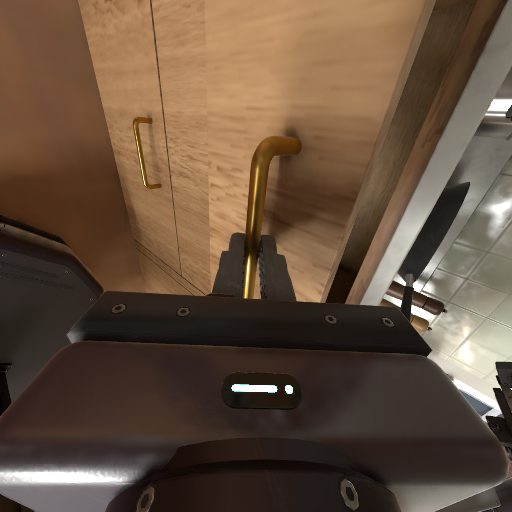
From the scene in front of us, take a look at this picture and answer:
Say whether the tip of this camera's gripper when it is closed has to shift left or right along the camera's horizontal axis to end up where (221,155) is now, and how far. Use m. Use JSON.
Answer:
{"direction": "left", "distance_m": 0.028}

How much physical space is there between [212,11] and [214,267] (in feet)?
0.724

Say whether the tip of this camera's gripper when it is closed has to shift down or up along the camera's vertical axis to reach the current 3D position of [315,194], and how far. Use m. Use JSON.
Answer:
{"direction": "up", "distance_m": 0.034}

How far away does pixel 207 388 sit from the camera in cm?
4.9

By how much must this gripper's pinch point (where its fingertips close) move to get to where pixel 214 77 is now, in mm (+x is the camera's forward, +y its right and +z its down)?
(1, -30, -133)

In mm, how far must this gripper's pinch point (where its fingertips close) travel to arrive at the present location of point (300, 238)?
39

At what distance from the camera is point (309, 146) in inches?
5.36

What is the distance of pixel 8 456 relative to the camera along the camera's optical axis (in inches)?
1.48

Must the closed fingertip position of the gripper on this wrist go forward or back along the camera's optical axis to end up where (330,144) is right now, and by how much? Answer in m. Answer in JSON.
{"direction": "back", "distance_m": 0.036}

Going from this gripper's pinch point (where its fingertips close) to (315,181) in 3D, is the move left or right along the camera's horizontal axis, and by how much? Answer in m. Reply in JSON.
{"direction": "right", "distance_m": 0.044}

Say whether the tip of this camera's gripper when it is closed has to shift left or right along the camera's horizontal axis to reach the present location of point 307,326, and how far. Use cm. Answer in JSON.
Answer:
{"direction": "right", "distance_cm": 2.0}

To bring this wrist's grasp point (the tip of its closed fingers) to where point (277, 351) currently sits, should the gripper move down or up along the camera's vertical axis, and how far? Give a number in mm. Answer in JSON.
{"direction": "down", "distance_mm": 36}

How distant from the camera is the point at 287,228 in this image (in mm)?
170

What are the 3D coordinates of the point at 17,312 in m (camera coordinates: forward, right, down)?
(0.503, -0.577, 0.137)

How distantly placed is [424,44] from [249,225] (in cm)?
61.7

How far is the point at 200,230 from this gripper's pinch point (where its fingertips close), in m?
0.349

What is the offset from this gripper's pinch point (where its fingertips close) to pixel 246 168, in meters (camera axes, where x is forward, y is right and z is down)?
(0.012, -0.005, -0.065)

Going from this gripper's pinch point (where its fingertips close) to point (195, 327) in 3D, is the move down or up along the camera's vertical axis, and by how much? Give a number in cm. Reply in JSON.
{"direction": "down", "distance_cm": 3.1}

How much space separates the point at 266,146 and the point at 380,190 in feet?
1.877

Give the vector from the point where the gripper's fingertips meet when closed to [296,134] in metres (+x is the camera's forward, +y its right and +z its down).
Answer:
(-0.025, 0.030, -0.072)
